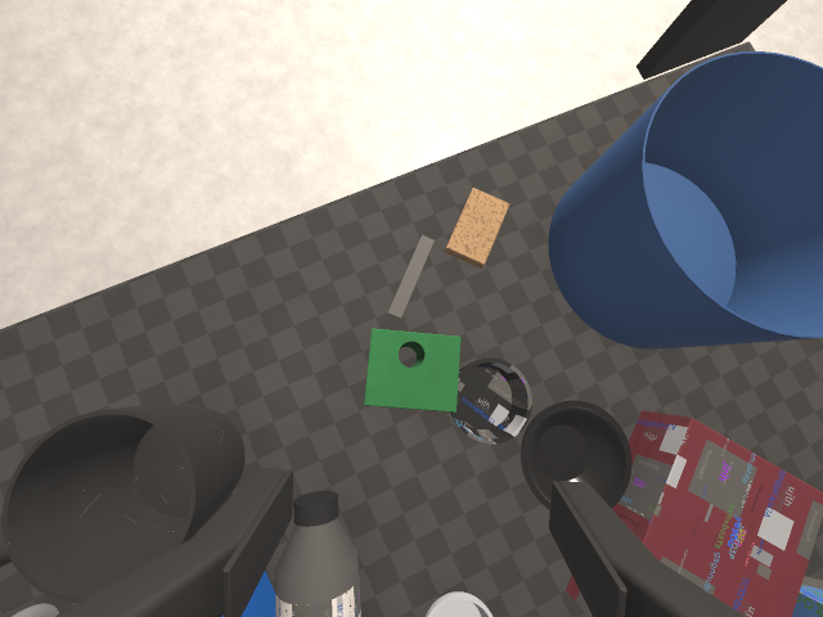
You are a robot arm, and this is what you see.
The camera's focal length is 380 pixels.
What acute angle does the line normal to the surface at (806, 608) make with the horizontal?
about 0 degrees
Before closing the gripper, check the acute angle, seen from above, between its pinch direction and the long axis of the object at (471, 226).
about 68 degrees
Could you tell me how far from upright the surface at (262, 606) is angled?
about 0 degrees
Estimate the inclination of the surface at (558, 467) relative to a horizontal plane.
about 0 degrees
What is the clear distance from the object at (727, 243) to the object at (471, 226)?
about 42 millimeters
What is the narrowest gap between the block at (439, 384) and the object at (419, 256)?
about 16 millimeters
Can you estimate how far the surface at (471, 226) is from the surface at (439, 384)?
about 142 millimeters
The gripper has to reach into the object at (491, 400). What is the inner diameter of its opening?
about 56 millimeters
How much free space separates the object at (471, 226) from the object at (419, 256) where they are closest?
about 11 millimeters
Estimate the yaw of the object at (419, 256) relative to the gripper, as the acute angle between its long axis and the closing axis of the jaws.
about 70 degrees
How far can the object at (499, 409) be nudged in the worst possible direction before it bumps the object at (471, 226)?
about 78 millimeters
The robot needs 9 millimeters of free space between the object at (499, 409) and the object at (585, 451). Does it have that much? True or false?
false
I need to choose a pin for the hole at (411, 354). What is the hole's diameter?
about 18 millimeters
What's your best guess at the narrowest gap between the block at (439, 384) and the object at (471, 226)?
about 71 millimeters
